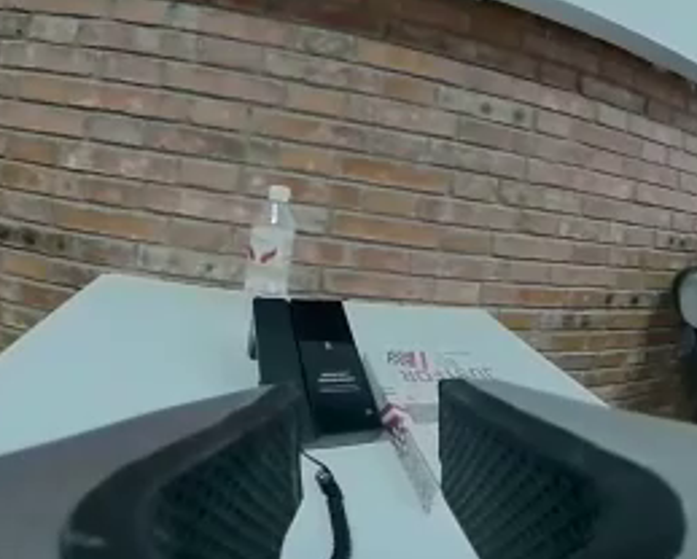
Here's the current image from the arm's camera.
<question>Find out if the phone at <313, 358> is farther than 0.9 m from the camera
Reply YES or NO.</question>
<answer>NO</answer>
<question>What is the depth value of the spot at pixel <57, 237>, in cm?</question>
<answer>73.3</answer>
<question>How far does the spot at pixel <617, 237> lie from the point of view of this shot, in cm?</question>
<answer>94.8</answer>
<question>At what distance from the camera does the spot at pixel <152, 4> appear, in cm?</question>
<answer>62.5</answer>
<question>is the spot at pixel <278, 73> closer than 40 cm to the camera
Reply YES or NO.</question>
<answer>NO</answer>
